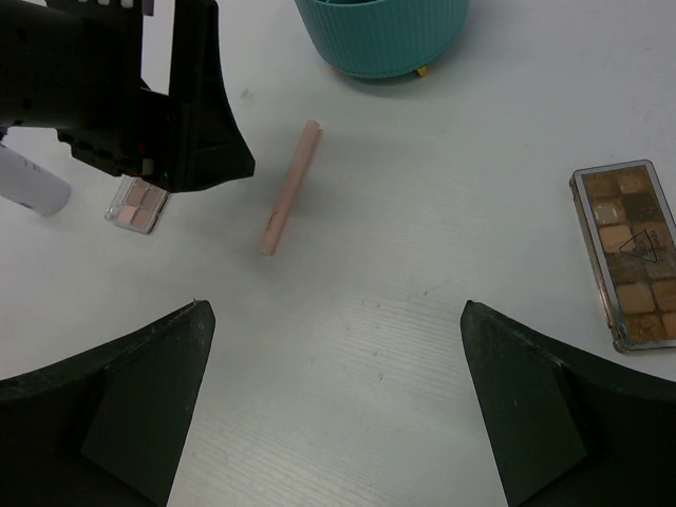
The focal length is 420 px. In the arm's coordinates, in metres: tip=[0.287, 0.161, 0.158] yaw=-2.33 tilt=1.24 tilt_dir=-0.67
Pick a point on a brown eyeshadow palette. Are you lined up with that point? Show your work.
Brown eyeshadow palette: at (620, 203)
Where the gripper would land if it went straight down: (395, 361)
Offset right in the picture ≈ 0.163 m
Offset up in the picture ≈ 0.100 m
Picture right, in the arm's axes = (cos(yaw), sin(yaw)) = (cos(-2.33), sin(-2.33)) = (-0.688, -0.725)
Picture up, in the arm's axes = (-sin(yaw), cos(yaw)) = (0.725, -0.688)
Move = offset right × picture right + offset up × picture up = 0.163 × (-0.688, -0.725) + 0.100 × (0.725, -0.688) = (-0.040, -0.187) m
New position = tip + move = (0.287, 0.161) + (-0.040, -0.187) = (0.247, -0.026) m
Length of the move = √((-0.040)² + (-0.187)²) = 0.191 m
Lined up (within 0.02 m)? 0.191 ≥ 0.02, so no
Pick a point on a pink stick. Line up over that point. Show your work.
Pink stick: at (308, 139)
Where the gripper would land if it went straight down: (395, 361)
Offset right in the picture ≈ -0.066 m
Offset up in the picture ≈ 0.198 m
Picture right, in the arm's axes = (cos(yaw), sin(yaw)) = (cos(-2.33), sin(-2.33)) = (-0.688, -0.725)
Picture up, in the arm's axes = (-sin(yaw), cos(yaw)) = (0.725, -0.688)
Move = offset right × picture right + offset up × picture up = -0.066 × (-0.688, -0.725) + 0.198 × (0.725, -0.688) = (0.189, -0.088) m
New position = tip + move = (0.287, 0.161) + (0.189, -0.088) = (0.476, 0.073) m
Length of the move = √(0.189² + (-0.088)²) = 0.208 m
Lined up already (within 0.02 m)? 0.208 ≥ 0.02, so no
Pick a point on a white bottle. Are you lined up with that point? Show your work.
White bottle: at (29, 185)
Where the gripper would land if it went straight down: (395, 361)
Offset right in the picture ≈ -0.339 m
Offset up in the picture ≈ 0.172 m
Picture right, in the arm's axes = (cos(yaw), sin(yaw)) = (cos(-2.33), sin(-2.33)) = (-0.688, -0.725)
Picture up, in the arm's axes = (-sin(yaw), cos(yaw)) = (0.725, -0.688)
Move = offset right × picture right + offset up × picture up = -0.339 × (-0.688, -0.725) + 0.172 × (0.725, -0.688) = (0.358, 0.127) m
New position = tip + move = (0.287, 0.161) + (0.358, 0.127) = (0.645, 0.288) m
Length of the move = √(0.358² + 0.127²) = 0.380 m
Lined up (within 0.02 m)? 0.380 ≥ 0.02, so no
